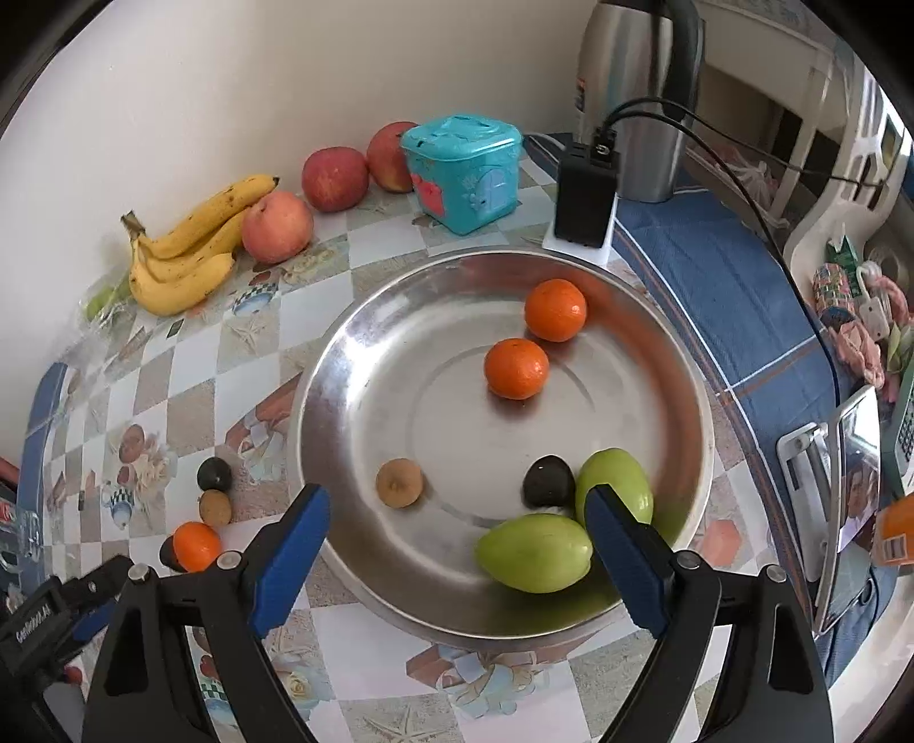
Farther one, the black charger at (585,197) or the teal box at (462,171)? the teal box
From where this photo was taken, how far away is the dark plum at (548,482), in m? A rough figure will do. 0.17 meters
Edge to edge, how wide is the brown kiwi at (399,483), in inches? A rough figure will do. 1 inch
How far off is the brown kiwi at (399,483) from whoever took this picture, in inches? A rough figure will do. 7 inches
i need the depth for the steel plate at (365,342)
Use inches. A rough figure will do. 9 inches
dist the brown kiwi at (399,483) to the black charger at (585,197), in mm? 201 millimeters
